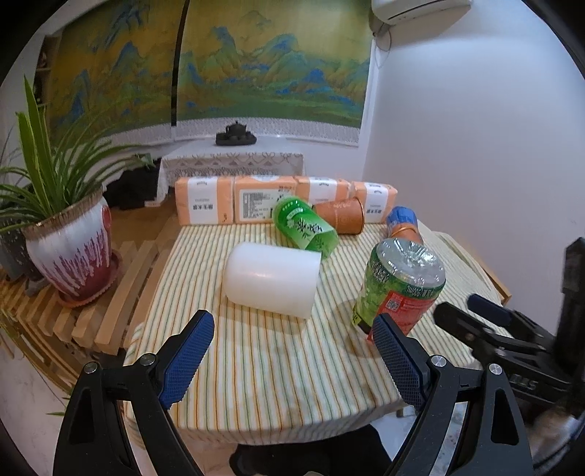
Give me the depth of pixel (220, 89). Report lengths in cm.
Approximately 128.9 cm
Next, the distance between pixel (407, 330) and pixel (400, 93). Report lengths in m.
Approximately 1.660 m
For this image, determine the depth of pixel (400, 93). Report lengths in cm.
Approximately 117.8 cm
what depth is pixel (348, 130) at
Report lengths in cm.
Approximately 163.5 cm
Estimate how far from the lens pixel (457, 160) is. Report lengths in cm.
Approximately 85.5 cm
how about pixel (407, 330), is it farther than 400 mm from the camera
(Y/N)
N
